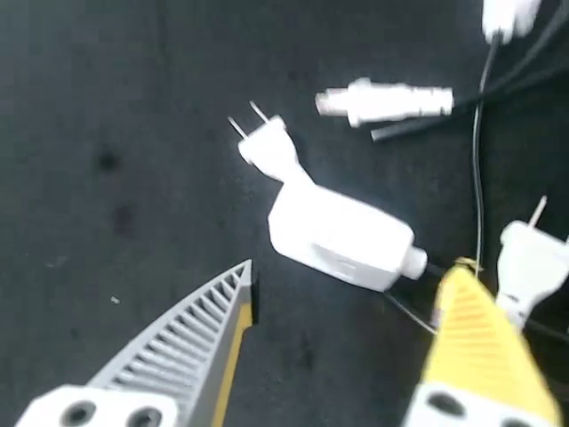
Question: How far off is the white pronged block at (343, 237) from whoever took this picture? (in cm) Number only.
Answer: 14.7

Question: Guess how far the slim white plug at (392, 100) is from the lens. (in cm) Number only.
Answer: 16.4

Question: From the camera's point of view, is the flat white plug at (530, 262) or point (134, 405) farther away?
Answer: flat white plug at (530, 262)

